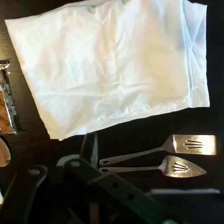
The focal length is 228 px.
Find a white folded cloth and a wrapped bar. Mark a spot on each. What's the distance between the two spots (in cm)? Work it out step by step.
White folded cloth: at (115, 65), depth: about 47.9 cm
Wrapped bar: at (0, 99), depth: about 45.9 cm
Difference across the image: about 24.1 cm
Depth difference = 47.9 - 45.9 = 2.0 cm
Distance = sqrt(difference across the image^2 + depth difference^2) = sqrt(24.1^2 + 2.0^2) = 24.2 cm
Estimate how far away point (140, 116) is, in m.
0.518
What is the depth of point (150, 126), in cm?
54.4
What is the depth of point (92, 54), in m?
0.465
